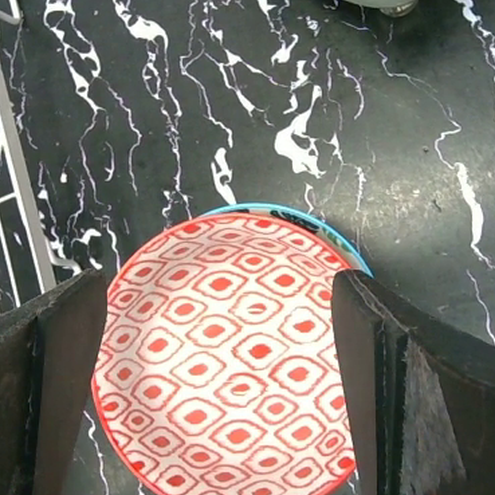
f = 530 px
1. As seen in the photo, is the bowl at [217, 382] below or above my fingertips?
Below
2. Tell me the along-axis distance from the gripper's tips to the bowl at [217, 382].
0.6 in
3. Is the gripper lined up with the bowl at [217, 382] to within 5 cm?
No
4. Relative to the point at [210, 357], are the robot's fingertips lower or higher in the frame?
Higher
